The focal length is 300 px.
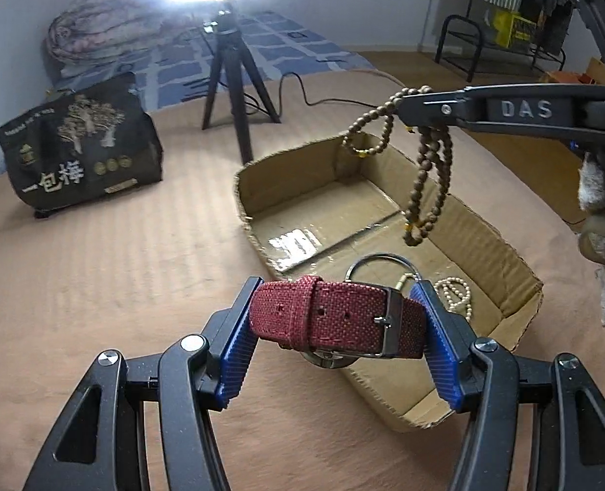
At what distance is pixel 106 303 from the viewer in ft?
0.845

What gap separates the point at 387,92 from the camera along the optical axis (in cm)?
54.1

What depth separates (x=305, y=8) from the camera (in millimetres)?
1306

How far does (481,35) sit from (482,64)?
1.879 ft

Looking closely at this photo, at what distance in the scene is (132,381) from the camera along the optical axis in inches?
2.69

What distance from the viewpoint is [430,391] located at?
21.1 centimetres

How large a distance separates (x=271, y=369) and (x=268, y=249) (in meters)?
0.116

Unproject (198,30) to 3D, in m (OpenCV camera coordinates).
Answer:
(-0.406, -0.757, 0.847)

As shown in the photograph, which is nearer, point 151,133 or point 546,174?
point 151,133

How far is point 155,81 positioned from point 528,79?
2.608m

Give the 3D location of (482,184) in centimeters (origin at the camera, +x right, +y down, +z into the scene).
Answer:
(25.5, -8.2, 36.9)

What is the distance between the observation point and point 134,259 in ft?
0.952

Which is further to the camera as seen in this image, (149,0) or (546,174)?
(546,174)

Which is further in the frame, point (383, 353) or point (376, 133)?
point (376, 133)

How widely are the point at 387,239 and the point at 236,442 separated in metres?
0.239

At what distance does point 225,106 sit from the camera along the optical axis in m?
0.482

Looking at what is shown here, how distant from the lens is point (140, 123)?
303 mm
